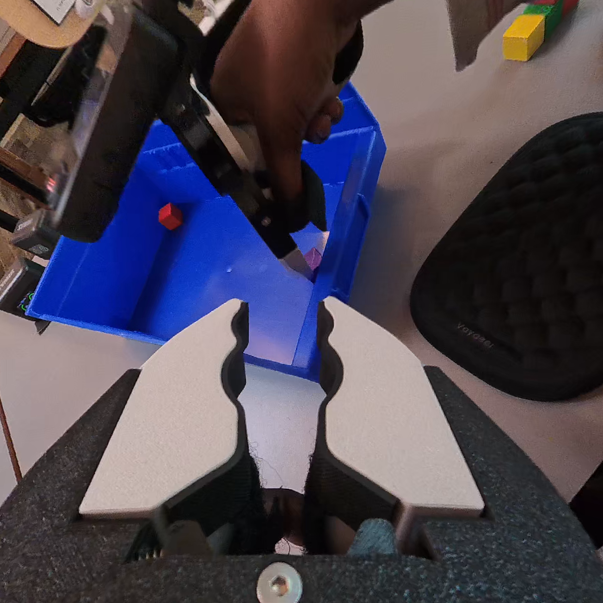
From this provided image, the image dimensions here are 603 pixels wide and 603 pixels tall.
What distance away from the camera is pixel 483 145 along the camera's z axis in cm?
31.0

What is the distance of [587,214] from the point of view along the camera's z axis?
236 mm

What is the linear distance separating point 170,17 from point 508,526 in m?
0.210

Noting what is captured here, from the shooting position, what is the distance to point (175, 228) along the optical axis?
46.0 centimetres

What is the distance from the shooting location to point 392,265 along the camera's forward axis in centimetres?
30.3

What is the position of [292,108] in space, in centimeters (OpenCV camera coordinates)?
(-0.6, -9.6, 19.7)

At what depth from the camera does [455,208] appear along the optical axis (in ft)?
0.979

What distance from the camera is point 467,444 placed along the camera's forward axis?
0.241 feet

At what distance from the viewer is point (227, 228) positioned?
41.4 centimetres

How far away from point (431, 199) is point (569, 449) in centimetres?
19.7

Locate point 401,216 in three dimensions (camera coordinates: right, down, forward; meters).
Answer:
(0.080, -0.068, 0.319)

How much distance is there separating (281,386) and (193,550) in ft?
0.827

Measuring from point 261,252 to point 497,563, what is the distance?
0.338 m

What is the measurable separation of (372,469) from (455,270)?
0.218m

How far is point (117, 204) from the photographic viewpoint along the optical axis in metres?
0.200

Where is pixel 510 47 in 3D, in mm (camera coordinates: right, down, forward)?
(163, -199, 322)

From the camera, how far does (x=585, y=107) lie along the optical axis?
284mm
